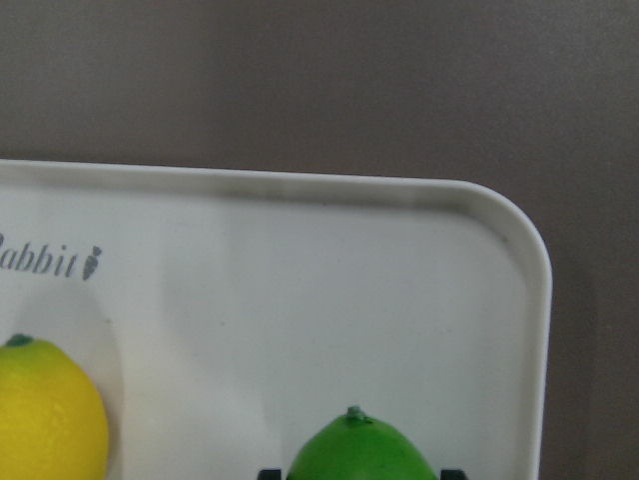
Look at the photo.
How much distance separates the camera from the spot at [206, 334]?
About 19.8 centimeters.
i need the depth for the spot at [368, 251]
About 18.2 centimeters.
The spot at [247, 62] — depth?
About 20.3 centimeters.
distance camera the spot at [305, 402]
About 18.5 centimeters.
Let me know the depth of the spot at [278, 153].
About 19.6 centimeters.
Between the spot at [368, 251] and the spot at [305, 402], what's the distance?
About 6.5 centimeters.
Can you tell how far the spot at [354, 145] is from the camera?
About 18.8 centimeters.
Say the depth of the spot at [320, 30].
About 19.5 centimeters.
